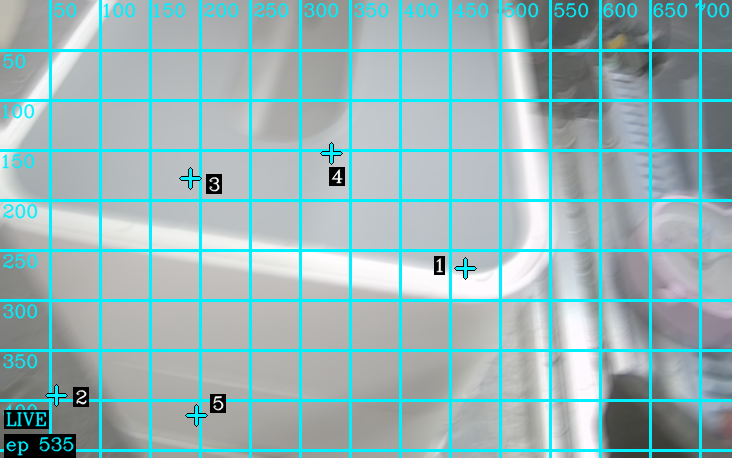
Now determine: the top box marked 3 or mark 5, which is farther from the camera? mark 5
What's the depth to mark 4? 0.118 meters
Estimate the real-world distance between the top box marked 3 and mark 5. 0.084 meters
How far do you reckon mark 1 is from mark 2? 0.303 meters
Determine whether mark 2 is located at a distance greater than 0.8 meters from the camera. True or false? false
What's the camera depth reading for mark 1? 0.108 meters
